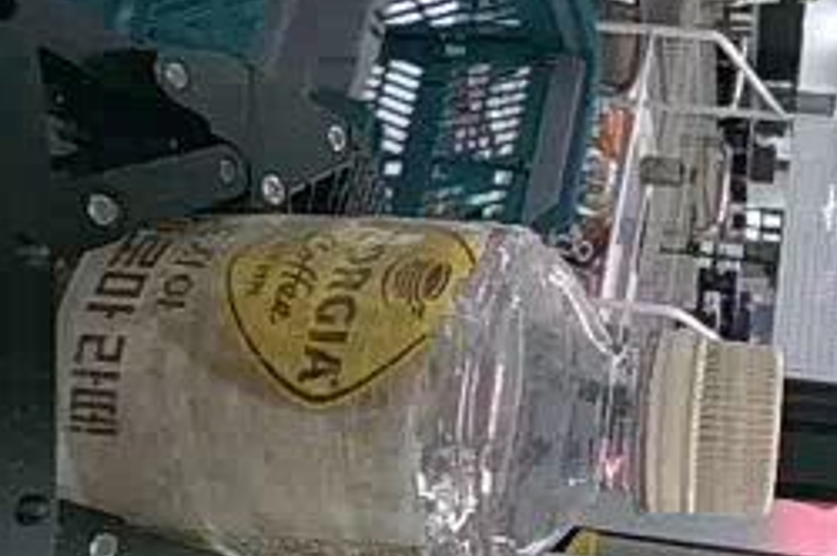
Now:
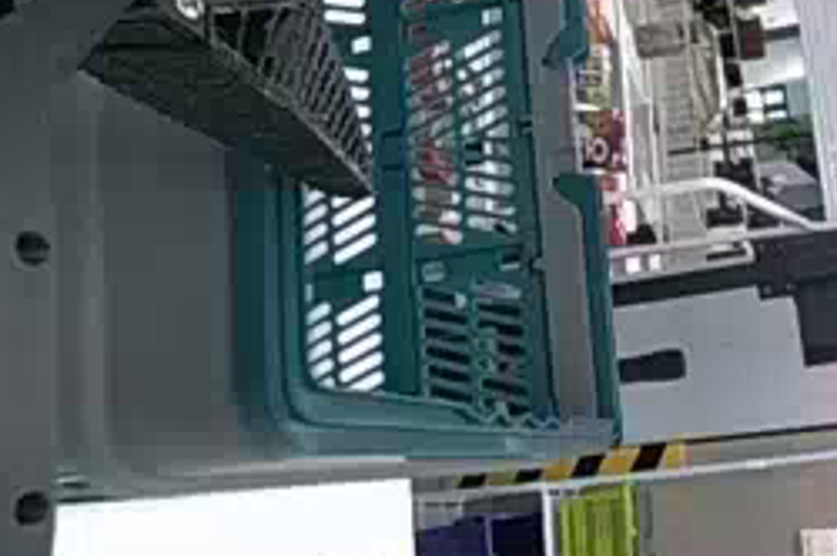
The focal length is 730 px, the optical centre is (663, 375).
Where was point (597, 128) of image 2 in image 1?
[588, 232]
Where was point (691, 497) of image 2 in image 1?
out of view
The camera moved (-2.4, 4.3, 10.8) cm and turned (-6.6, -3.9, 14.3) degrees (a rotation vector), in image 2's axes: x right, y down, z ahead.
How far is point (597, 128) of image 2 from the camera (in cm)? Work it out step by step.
In image 1: (588, 232)
Lens distortion: small
With the camera's turn undone = (588, 232) rotated by (6.6, 3.9, -14.3) degrees = (592, 162)
Disparity in y = 162 - 128 = 34 px
Pixels from centre = 162 - 375 = -213 px
Depth = (focal length * move down - pixels from centre * move ahead) / disparity = (730 * 4.3 - (-213) * 10.8) / 34 = (3139 - (-2300.4)) / 34 = 5439.4 / 34 = 160.0 cm
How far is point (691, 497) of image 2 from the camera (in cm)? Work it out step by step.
In image 1: out of view, so can't triangulate
Depth: about 220.6 cm
